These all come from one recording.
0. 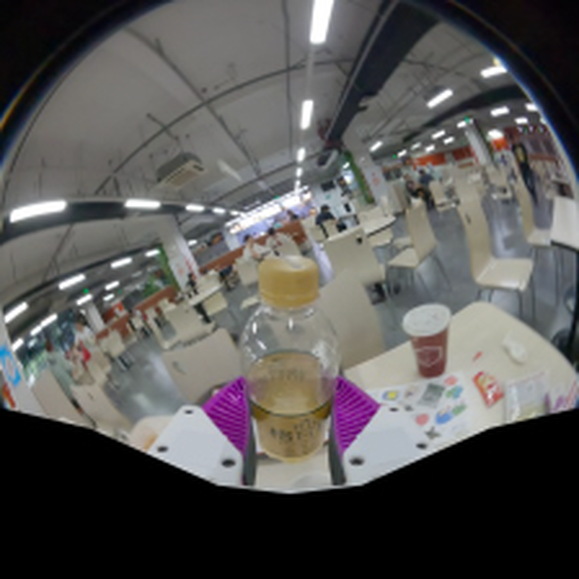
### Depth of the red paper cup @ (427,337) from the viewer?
0.31 metres.

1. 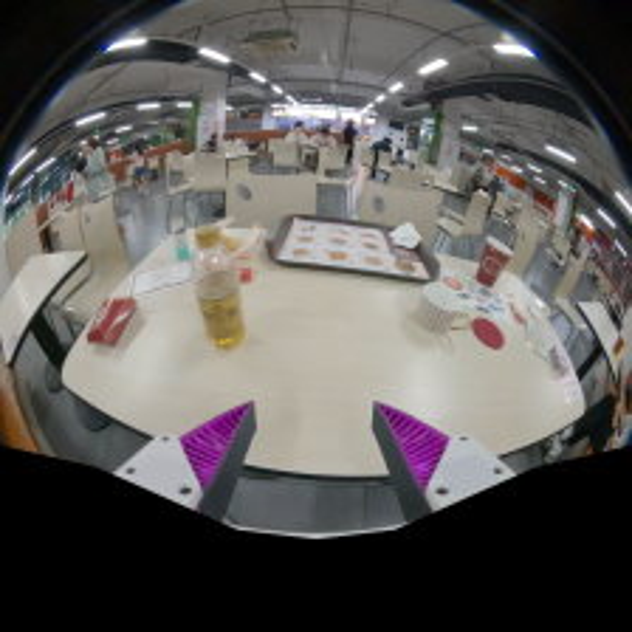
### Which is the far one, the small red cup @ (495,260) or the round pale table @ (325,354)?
The small red cup is the farther one.

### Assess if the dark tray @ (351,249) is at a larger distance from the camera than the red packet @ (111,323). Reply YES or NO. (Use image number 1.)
YES

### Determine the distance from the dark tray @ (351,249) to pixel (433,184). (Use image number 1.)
Around 1.48 metres.

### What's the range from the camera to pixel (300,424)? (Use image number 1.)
0.27 metres, roughly.

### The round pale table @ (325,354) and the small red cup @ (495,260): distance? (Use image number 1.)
Looks like 0.52 metres.

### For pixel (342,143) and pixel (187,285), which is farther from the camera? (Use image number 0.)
I think pixel (187,285).

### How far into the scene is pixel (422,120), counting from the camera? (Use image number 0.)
4.34 metres, roughly.

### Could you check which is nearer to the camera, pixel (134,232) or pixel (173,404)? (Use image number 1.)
That would be pixel (173,404).

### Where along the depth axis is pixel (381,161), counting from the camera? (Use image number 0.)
Pixel (381,161) sits about 5.97 metres away.

